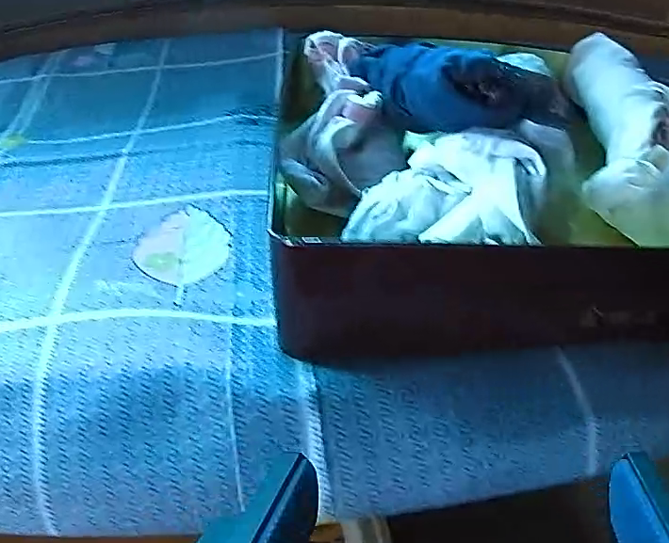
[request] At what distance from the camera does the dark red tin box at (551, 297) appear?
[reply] The camera sees the dark red tin box at (551, 297) at a depth of 205 millimeters.
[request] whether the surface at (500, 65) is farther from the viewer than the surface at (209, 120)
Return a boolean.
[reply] False
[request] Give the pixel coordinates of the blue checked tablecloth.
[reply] (3, 308)
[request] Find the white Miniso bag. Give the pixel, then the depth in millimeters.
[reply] I can't find the white Miniso bag in this picture.
